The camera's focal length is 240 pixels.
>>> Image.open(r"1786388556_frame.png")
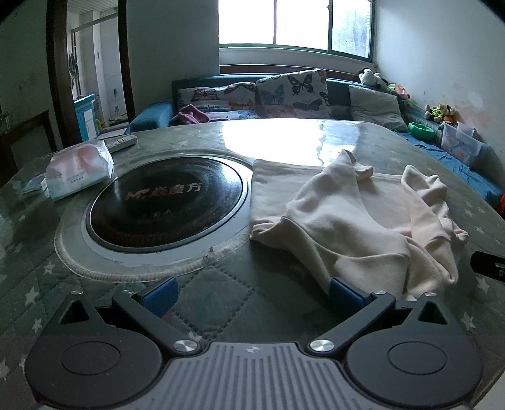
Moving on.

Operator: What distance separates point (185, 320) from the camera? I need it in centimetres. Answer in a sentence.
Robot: It's 15.5 cm away.
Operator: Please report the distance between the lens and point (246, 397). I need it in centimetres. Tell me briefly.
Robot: 4.4 cm, roughly.
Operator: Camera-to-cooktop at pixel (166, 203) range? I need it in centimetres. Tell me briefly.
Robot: Depth: 27.1 cm.
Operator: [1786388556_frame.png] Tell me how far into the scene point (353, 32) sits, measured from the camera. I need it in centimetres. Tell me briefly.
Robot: Roughly 197.0 cm from the viewpoint.
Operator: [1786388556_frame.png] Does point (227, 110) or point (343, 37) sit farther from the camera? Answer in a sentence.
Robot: Point (343, 37) is the more distant one.
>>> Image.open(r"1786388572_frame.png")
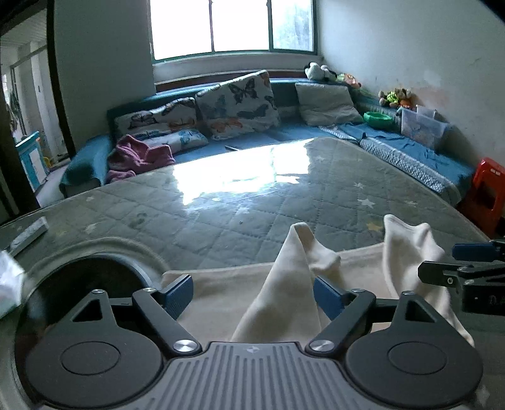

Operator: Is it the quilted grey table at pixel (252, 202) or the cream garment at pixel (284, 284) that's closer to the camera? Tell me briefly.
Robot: The cream garment, I think.
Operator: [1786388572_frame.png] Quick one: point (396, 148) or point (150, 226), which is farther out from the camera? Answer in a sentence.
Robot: The farther one is point (396, 148).
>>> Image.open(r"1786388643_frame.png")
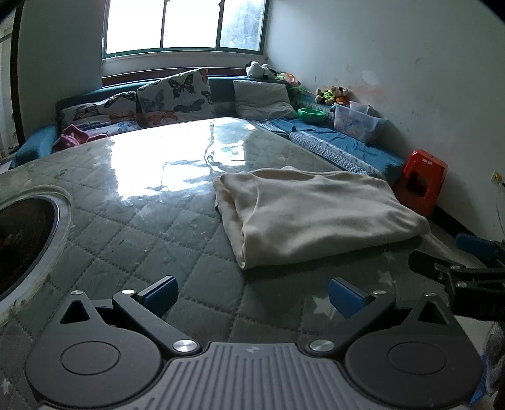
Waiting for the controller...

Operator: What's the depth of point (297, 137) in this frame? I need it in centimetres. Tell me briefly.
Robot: Estimated at 163.7 cm.
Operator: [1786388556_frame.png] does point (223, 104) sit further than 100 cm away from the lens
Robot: yes
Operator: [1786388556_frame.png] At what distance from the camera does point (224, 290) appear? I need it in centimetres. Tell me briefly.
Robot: 17.6 cm.
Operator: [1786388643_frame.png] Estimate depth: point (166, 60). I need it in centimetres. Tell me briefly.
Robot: Approximately 191.6 cm.
